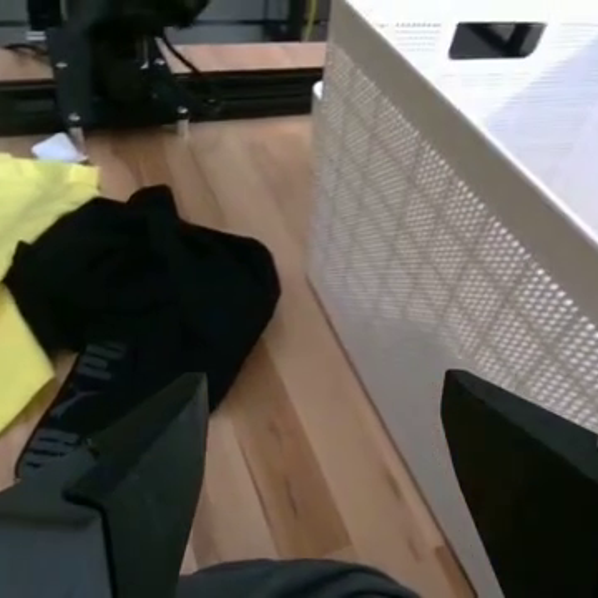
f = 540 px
Relative to the gripper, the black cloth at 145,289 is on the left.
Before approaching the basket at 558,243, the arm must first move 8.5cm to the right and 0.8cm up.
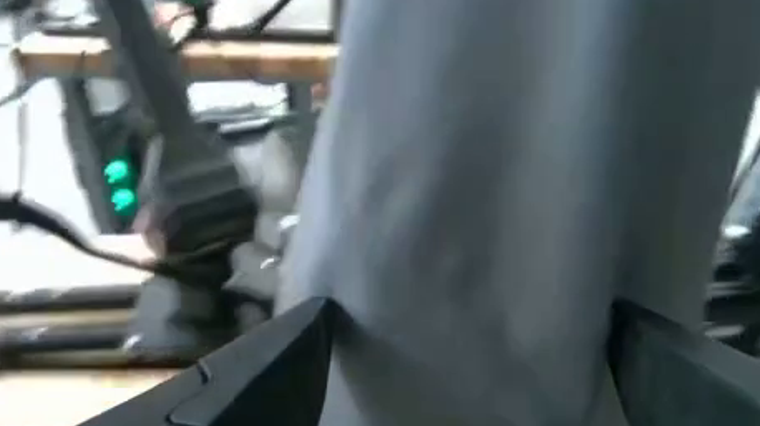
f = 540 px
Relative to the gripper, the grey cloth at 550,70 is on the right.
